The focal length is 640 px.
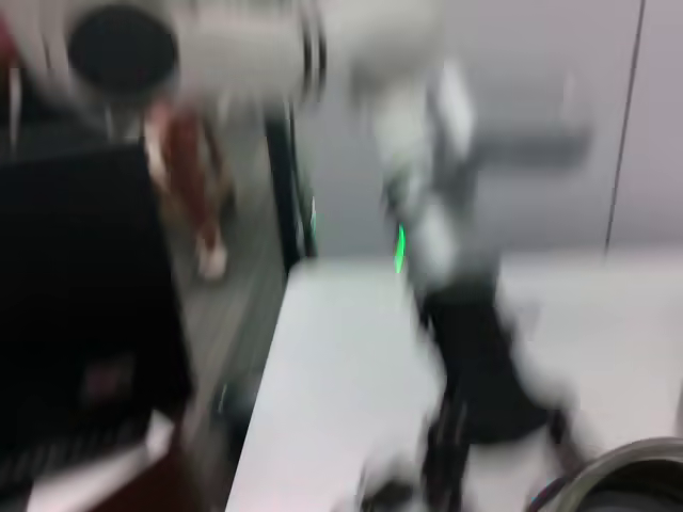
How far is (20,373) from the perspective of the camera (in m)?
0.670

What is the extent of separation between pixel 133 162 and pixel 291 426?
0.268 meters

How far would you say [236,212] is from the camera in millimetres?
2407

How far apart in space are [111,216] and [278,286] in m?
1.402

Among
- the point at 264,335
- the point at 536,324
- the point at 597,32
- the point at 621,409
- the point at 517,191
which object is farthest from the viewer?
the point at 264,335

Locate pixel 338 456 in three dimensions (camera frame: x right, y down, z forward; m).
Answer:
(-0.007, 0.154, 0.509)

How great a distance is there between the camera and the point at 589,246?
700 mm

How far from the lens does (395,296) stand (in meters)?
0.665

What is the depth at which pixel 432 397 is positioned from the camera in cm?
54.9

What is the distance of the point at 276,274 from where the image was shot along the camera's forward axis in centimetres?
204.7

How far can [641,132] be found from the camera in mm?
774

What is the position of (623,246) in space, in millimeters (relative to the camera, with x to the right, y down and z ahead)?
(294, -14, 693)

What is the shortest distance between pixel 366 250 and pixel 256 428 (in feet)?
1.468

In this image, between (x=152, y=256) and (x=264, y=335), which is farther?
(x=264, y=335)

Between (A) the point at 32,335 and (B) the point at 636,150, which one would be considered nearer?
(A) the point at 32,335

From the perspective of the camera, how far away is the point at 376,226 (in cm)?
92.2

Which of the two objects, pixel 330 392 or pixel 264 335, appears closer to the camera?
pixel 330 392

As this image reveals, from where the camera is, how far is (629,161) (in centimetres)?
79.6

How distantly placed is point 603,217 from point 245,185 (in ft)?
6.266

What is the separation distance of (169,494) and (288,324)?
12.83 inches

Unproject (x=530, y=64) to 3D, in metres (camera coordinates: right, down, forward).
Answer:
(0.213, -0.228, 0.759)

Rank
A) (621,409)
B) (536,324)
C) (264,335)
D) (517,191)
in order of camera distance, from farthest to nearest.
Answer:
1. (264,335)
2. (517,191)
3. (536,324)
4. (621,409)

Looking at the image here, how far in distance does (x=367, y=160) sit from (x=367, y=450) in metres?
0.458
